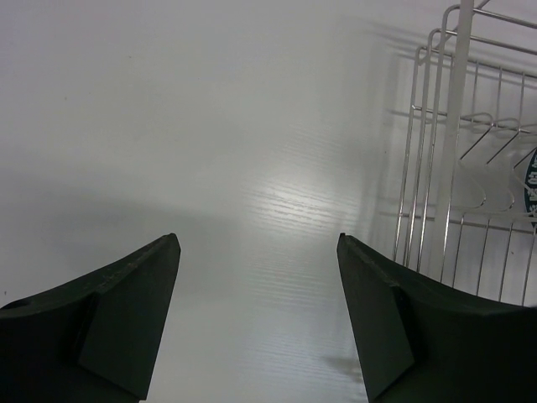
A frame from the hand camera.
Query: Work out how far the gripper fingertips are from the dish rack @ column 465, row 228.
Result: 30.9 centimetres
